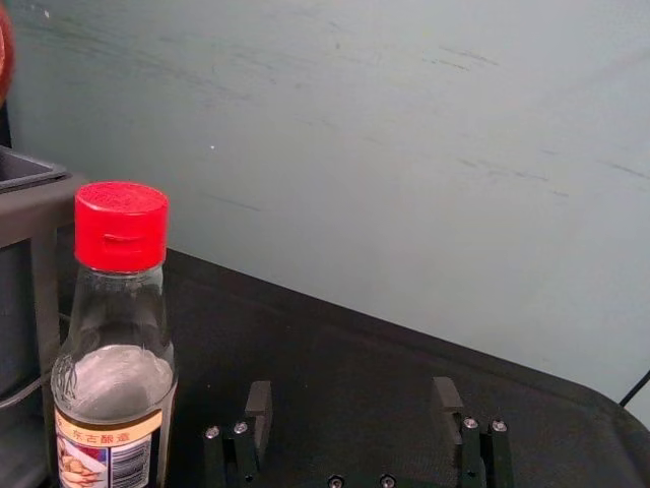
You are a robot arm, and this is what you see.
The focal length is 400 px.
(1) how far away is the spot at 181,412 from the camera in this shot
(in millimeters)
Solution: I'd say 268 mm.
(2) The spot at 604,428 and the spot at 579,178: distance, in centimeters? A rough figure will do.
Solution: 37 cm or so.
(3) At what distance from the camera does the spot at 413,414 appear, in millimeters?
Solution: Depth: 320 mm.
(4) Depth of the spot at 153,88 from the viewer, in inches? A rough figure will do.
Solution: Roughly 27 in.
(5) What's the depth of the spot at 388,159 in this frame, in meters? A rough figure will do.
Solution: Depth: 0.64 m.
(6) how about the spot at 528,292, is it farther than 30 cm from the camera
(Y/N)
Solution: Y
